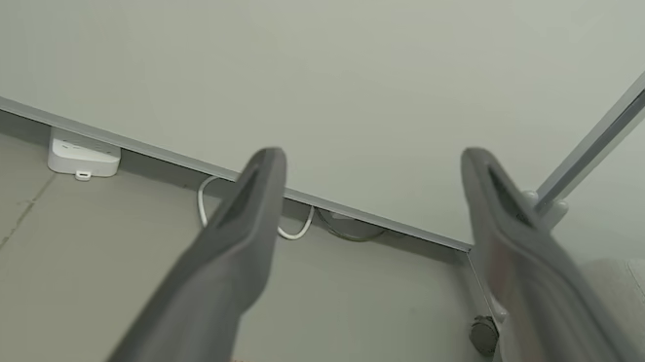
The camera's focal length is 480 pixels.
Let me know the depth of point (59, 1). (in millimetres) Looks like 596 mm.
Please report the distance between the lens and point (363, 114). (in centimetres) The camera is 70.8 cm from point (363, 114).
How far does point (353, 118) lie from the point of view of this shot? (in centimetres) Its depth is about 71.2 cm.
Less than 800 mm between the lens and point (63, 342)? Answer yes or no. yes
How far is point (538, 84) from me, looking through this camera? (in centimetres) It's roughly 67.7 cm from the lens.
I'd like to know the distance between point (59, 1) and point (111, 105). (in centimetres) 15.0 cm or so.
